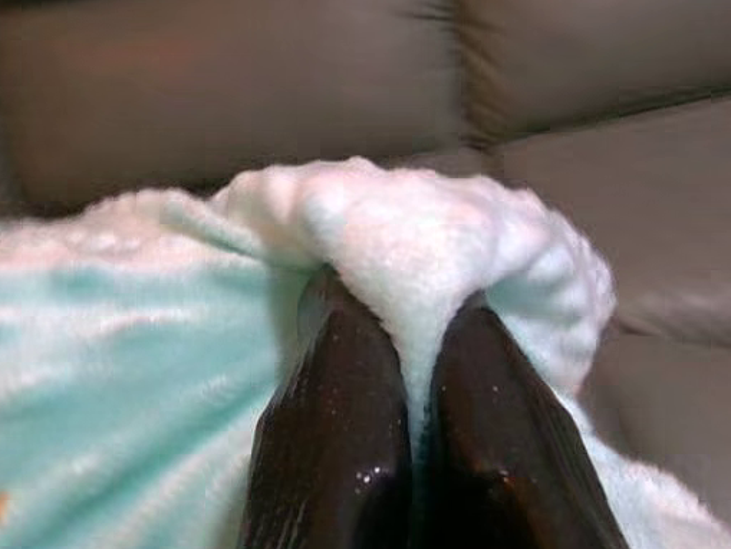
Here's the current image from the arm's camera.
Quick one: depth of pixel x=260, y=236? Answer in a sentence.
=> Looking through the camera, pixel x=260, y=236 is about 113 millimetres away.
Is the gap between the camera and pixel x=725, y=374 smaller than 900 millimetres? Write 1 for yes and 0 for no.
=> 1
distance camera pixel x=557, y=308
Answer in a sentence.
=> Looking through the camera, pixel x=557, y=308 is about 124 millimetres away.
